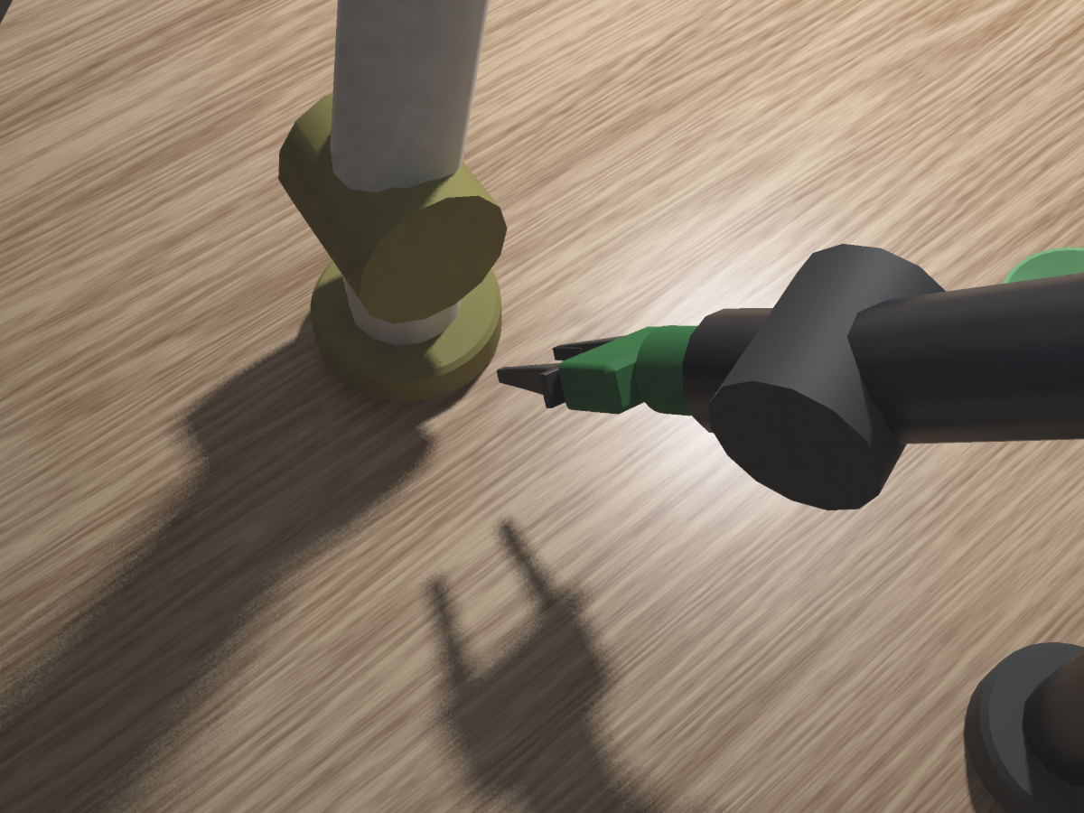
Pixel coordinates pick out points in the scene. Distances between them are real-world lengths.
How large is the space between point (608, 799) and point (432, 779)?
10.9 centimetres

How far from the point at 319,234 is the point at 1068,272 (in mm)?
589

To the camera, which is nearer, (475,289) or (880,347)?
(880,347)

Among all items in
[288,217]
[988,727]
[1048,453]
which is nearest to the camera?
[988,727]

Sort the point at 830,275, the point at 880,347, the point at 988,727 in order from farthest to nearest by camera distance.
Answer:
the point at 988,727
the point at 830,275
the point at 880,347

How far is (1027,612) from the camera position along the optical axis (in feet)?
2.49

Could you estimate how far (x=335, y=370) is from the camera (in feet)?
2.75

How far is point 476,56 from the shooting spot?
65.1cm

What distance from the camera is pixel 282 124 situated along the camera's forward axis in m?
0.99

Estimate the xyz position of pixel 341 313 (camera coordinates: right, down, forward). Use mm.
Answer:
(-149, -69, 839)

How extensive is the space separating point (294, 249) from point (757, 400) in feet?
1.70

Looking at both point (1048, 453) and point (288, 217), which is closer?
point (1048, 453)

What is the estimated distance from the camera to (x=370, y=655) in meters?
0.74

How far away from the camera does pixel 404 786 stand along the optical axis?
693 millimetres

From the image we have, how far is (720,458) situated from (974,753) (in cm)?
25.6

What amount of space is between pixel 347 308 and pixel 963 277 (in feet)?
1.62

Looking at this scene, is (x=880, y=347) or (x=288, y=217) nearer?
(x=880, y=347)

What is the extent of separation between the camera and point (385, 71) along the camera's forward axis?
0.63 metres

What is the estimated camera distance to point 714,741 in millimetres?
710

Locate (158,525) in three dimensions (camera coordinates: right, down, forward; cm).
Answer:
(-26.8, 8.3, 78.4)

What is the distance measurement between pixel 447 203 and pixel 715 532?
29.4 centimetres

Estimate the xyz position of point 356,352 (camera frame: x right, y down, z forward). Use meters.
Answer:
(-0.136, -0.039, 0.821)

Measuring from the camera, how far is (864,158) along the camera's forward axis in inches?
38.53
